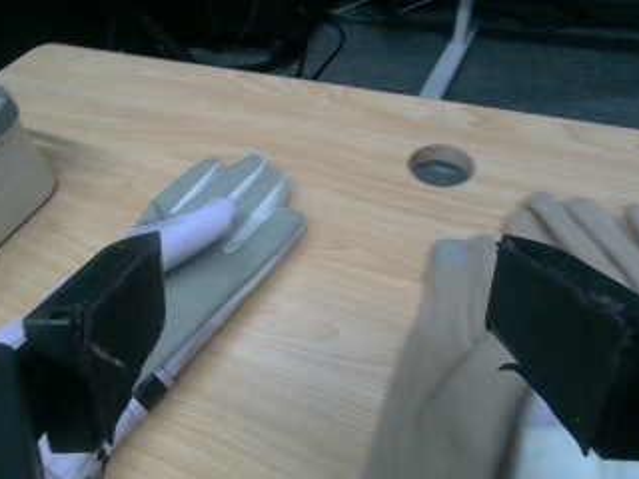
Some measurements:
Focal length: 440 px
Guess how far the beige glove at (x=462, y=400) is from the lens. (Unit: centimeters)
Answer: Roughly 21.9 centimeters.
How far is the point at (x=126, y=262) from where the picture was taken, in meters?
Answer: Roughly 0.077 meters.
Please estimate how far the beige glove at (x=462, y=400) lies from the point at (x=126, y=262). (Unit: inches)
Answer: Roughly 7.6 inches.
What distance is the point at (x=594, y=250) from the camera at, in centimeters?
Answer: Roughly 26.9 centimeters.
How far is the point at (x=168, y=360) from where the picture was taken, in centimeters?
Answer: Roughly 23.6 centimeters.
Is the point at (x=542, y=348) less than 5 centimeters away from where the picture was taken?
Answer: No.
